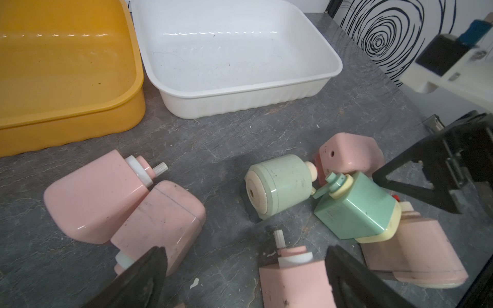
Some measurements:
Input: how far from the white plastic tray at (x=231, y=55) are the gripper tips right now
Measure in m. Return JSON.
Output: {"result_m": 0.391}
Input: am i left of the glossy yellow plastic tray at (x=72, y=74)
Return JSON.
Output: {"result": false}
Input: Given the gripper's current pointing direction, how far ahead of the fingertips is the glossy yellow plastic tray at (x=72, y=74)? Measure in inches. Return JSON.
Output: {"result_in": 9.5}
